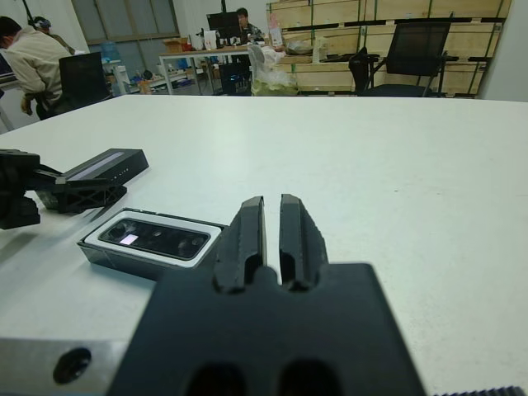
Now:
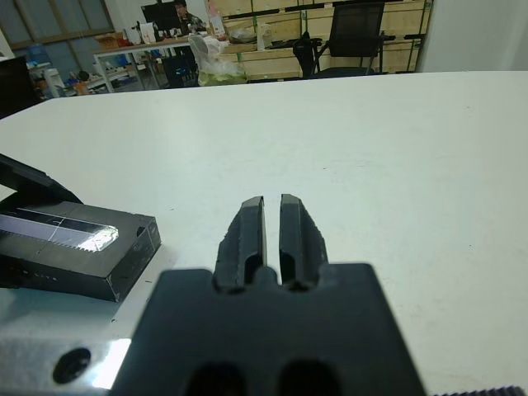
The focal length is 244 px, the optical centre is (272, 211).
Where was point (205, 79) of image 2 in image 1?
[257, 87]
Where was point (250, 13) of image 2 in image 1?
[309, 26]
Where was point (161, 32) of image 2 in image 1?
[222, 40]
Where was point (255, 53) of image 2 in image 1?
[309, 65]
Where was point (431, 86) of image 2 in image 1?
[507, 116]
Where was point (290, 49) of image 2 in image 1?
[346, 64]
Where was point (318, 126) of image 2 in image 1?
[384, 147]
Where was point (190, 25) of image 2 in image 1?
[249, 34]
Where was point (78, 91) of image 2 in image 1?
[141, 88]
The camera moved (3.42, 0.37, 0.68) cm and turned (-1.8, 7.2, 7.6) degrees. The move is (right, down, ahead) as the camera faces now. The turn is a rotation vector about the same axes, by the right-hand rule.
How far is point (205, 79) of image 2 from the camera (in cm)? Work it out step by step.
Same point in image 1: (257, 87)
Lens distortion: small
Without the rotation = (257, 87) rotated by (1.8, -7.2, -7.6) degrees = (208, 80)
Disparity in x = 208 − 205 = 3 px, too small to triangulate
Depth by eye ≈ 227.0 cm
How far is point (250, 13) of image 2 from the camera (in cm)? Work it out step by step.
Same point in image 1: (309, 26)
Lens distortion: small
Without the rotation = (309, 26) rotated by (1.8, -7.2, -7.6) degrees = (253, 13)
Disparity in x = 253 − 250 = 3 px, too small to triangulate
Depth by eye ≈ 237.7 cm
